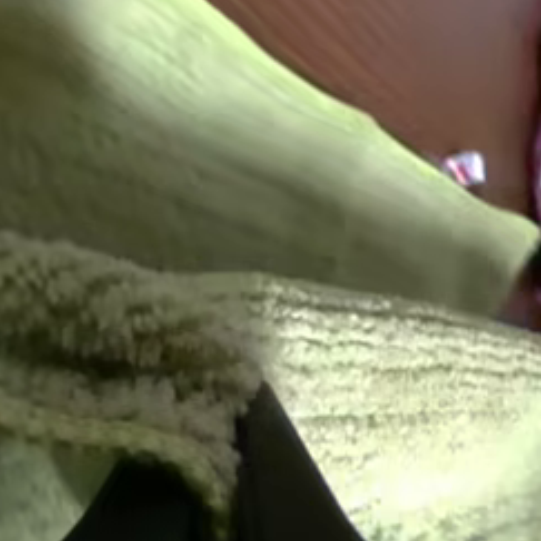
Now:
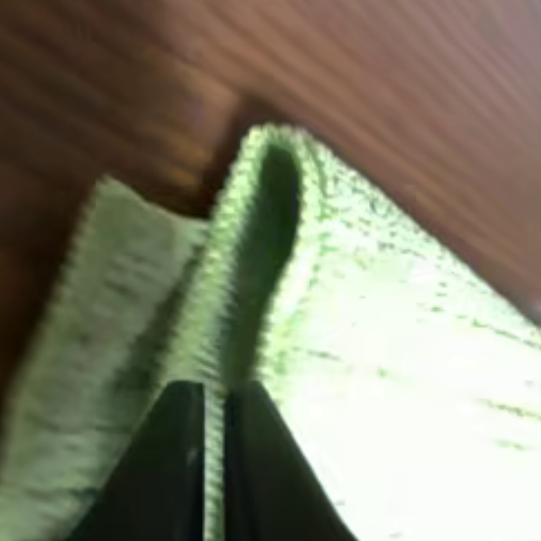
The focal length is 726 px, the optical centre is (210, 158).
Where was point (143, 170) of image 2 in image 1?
out of view
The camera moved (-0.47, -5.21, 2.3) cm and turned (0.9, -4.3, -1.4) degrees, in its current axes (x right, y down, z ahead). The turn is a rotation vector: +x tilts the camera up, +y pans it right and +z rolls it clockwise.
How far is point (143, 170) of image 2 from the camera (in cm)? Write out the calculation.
Same point in image 1: out of view, so can't triangulate
Depth ≈ 12.1 cm
